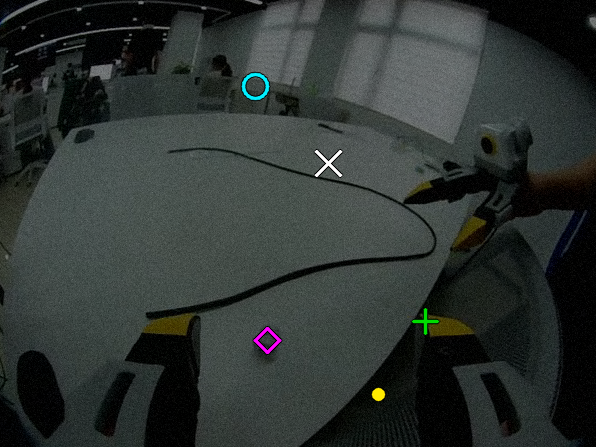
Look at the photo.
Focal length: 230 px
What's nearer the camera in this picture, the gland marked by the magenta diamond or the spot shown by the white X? gland marked by the magenta diamond
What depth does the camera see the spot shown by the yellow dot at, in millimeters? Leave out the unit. 184
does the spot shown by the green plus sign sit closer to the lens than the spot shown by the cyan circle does yes
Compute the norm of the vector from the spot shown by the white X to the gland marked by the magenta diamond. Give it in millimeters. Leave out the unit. 631
